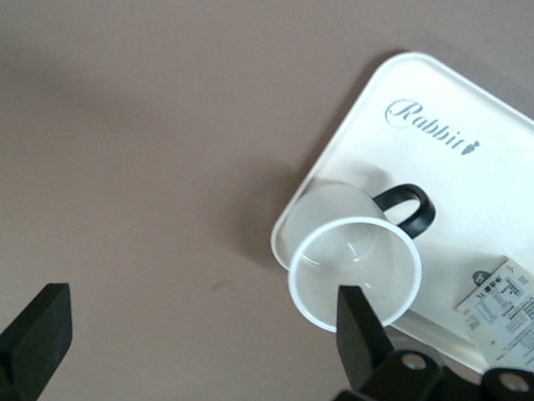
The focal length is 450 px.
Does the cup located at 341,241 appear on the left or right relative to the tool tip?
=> right
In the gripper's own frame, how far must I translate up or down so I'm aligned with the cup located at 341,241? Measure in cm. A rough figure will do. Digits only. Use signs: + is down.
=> 5
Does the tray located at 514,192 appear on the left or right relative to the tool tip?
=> right
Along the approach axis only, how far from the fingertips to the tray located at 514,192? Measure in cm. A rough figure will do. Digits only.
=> 24
